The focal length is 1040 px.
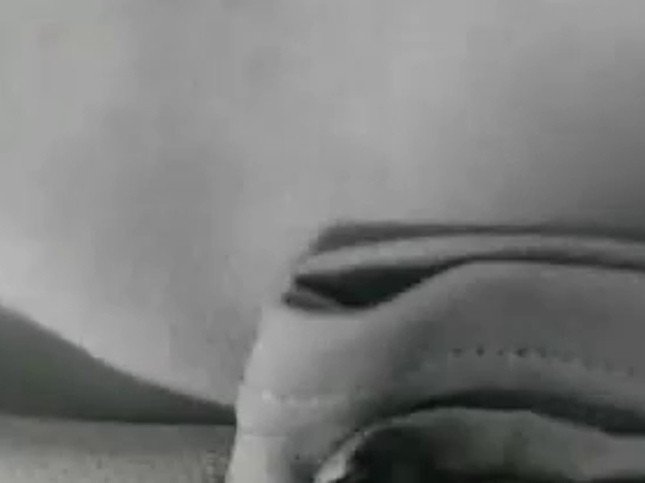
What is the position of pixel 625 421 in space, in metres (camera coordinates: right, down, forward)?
(0.035, 0.021, 0.119)

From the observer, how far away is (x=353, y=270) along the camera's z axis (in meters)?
0.12

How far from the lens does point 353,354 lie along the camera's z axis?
0.394 feet

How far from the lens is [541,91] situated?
0.10 metres

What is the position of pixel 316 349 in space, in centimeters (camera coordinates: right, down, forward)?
(-0.1, 1.2, 12.1)

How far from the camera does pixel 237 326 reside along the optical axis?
0.13 metres

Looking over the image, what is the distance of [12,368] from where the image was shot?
0.14 metres

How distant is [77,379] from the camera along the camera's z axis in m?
0.14

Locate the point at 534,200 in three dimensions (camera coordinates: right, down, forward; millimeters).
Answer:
(22, -4, 110)

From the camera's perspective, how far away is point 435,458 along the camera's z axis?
0.13m

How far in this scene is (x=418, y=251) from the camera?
0.12m

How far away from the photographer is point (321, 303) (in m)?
0.12
